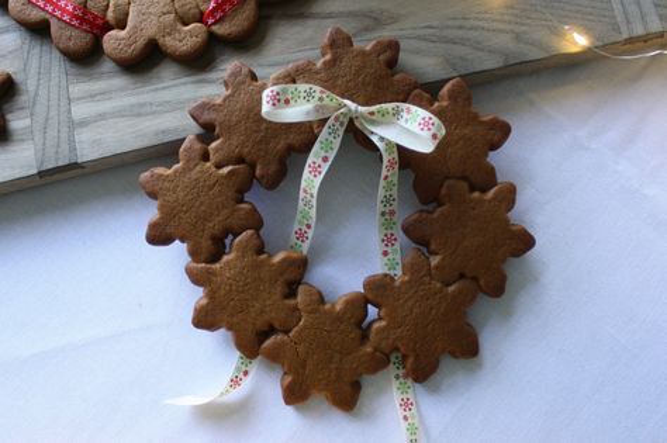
Along the camera's viewing axis, the ribbon tail located at 315,179 is 0.59m out.
Straight-line distance, the ribbon loop located at 363,117 to the brown cookie located at 353,73: 0.03m.
Along the camera's viewing axis, the ribbon loop is 0.58m out.
The brown cookie located at 353,73 sits 0.59m from the camera.
